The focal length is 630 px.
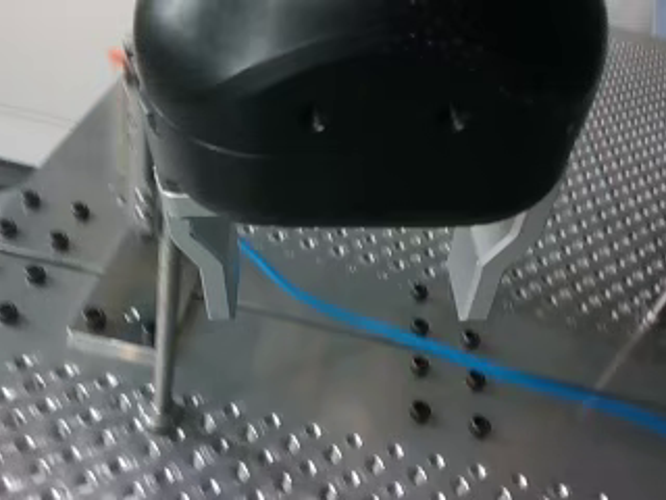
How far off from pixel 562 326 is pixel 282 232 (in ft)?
0.606

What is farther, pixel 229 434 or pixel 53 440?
pixel 229 434

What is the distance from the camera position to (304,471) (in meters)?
0.282

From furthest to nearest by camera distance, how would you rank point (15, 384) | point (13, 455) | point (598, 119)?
point (598, 119) → point (15, 384) → point (13, 455)

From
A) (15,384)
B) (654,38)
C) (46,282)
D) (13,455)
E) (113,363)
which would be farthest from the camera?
(654,38)

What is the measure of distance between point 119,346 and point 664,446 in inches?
11.29

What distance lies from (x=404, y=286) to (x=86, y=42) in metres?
1.427

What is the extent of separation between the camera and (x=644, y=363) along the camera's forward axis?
1.276 ft

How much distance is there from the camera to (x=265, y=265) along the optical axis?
1.253 ft

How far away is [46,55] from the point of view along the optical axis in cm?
157.9

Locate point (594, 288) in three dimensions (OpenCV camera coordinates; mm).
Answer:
(175, 26, 437)

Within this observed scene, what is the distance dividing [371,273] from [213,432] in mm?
153

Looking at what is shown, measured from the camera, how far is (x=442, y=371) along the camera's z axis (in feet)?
1.141

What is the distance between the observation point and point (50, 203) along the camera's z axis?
1.259ft

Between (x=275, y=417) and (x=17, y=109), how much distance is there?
1679mm

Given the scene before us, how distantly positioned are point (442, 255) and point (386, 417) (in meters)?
0.147

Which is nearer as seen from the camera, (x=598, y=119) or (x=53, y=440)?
(x=53, y=440)

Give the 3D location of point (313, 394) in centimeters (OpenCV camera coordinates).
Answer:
(-1.0, 7.3, 31.5)

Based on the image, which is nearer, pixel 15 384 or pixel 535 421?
pixel 15 384

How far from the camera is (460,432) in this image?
31.9 cm

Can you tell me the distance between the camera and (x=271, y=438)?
11.46 inches

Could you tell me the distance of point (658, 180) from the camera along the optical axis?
1.921 feet

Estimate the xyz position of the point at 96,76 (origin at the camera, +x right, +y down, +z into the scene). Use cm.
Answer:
(-60.4, -44.4, 160.1)
